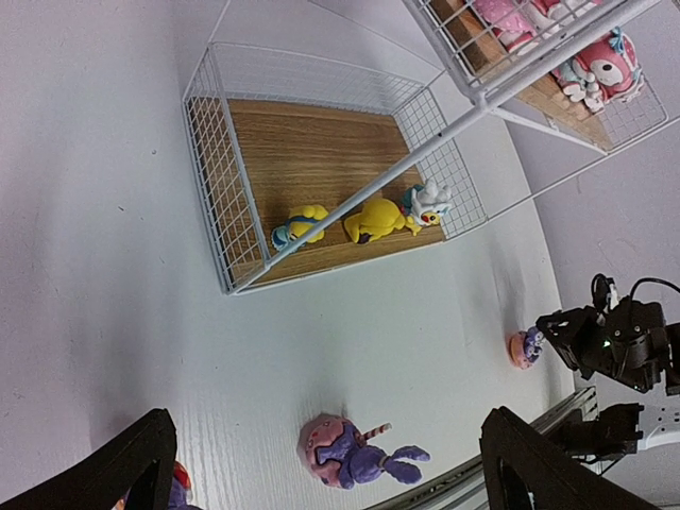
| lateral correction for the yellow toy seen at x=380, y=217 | Right. |
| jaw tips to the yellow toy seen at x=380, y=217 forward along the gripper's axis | 0.25 metres. |
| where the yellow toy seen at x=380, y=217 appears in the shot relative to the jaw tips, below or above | Above. |
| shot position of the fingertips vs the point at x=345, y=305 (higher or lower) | Lower. |
